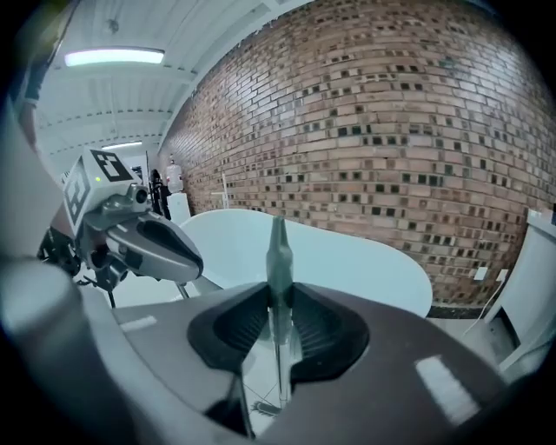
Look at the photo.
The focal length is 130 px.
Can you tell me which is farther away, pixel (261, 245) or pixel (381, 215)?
pixel (261, 245)

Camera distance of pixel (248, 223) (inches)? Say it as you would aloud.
thirty-nine inches

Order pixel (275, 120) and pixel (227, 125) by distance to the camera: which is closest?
pixel (275, 120)

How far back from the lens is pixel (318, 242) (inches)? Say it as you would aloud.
thirty inches

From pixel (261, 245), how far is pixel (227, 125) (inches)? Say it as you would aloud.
forty-five inches

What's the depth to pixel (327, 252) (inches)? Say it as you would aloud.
twenty-eight inches

